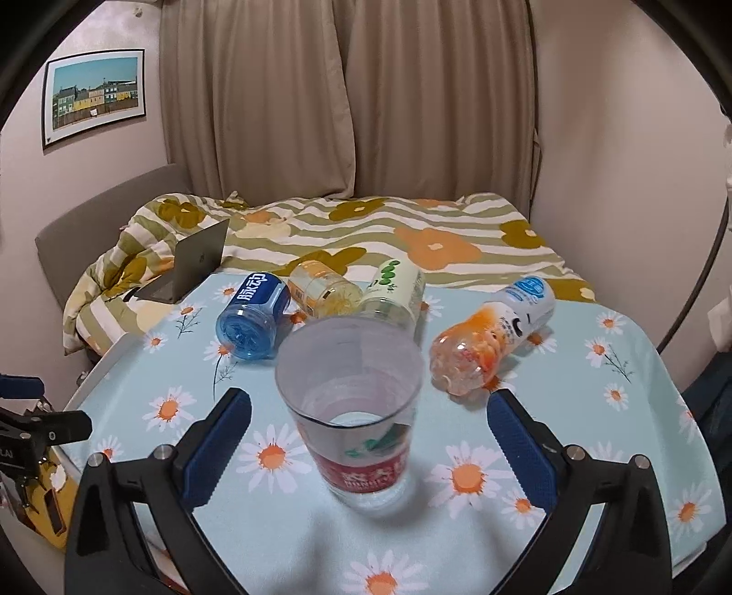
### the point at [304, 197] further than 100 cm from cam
yes

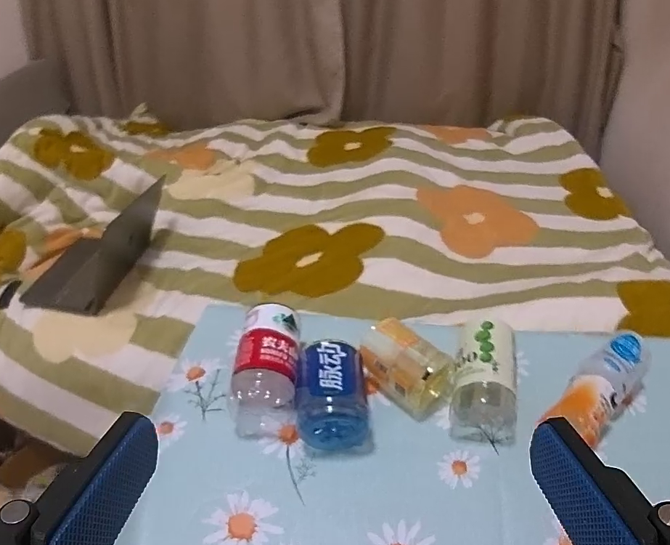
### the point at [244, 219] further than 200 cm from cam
no

